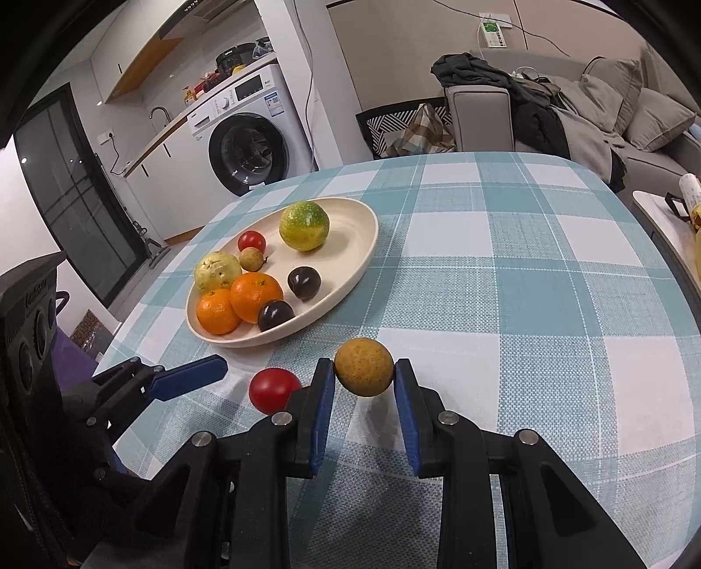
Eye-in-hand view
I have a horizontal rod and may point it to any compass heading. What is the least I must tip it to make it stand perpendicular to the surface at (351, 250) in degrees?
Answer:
82°.
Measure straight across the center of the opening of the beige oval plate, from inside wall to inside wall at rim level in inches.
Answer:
7.3 inches.
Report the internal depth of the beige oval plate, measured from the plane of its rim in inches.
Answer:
0.9 inches.
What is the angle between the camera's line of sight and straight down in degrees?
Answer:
51°.
